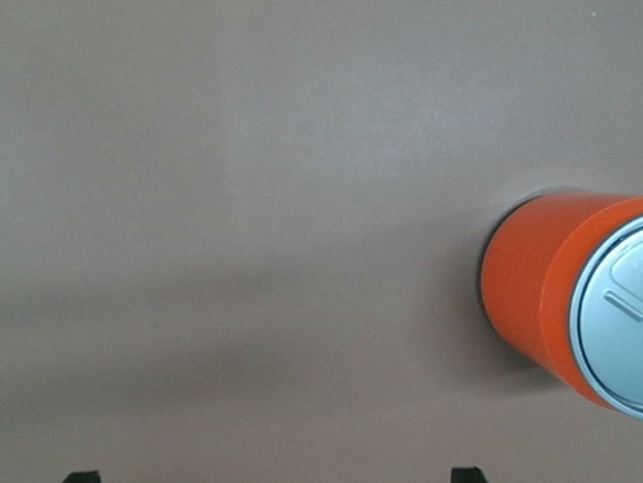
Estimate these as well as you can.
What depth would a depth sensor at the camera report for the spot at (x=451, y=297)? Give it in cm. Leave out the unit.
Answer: 64.2
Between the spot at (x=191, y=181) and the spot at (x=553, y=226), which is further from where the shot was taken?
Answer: spot at (x=191, y=181)
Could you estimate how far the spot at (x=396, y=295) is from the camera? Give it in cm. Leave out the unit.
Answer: 64.1
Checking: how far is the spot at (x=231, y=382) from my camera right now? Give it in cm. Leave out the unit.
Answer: 64.9
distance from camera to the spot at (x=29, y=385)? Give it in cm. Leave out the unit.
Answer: 64.5
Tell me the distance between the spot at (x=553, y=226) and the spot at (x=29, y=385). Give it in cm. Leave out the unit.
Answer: 56.8
